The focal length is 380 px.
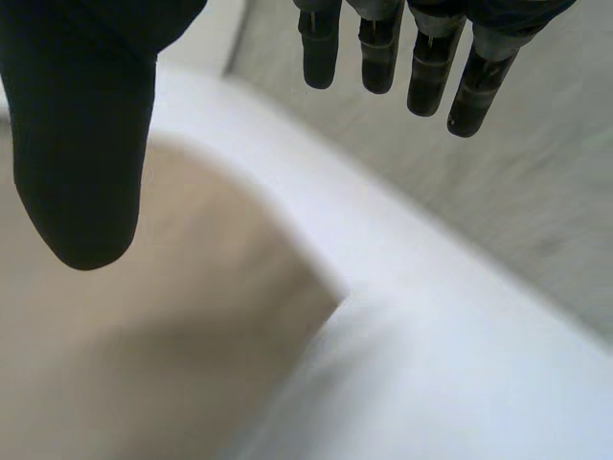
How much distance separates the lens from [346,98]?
2.438 feet

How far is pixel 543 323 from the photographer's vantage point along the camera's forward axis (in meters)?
0.496

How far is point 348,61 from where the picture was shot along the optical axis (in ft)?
2.391

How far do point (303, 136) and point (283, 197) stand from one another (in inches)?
9.08

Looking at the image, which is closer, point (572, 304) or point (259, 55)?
point (572, 304)

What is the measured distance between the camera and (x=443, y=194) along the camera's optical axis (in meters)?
0.647

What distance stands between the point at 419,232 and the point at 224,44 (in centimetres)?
63.3

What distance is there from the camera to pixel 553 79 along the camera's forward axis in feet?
1.725

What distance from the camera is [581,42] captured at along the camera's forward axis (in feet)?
1.644

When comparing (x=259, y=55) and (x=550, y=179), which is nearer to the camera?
(x=550, y=179)

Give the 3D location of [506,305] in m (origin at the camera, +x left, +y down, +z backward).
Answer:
(-0.271, 0.105, -0.501)

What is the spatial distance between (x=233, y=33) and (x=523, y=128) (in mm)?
655

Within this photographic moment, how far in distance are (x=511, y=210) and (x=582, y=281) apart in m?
0.137

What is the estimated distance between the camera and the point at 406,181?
68.7 cm

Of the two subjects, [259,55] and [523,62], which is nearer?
[523,62]

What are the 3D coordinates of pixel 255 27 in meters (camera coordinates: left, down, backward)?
(0.111, -0.464, -0.872)

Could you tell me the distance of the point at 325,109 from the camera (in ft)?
2.557

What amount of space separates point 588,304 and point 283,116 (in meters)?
0.606

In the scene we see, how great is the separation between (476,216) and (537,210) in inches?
3.47

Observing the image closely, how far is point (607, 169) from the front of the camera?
19.75 inches

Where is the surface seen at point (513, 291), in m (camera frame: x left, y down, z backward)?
(-0.299, 0.092, -0.531)
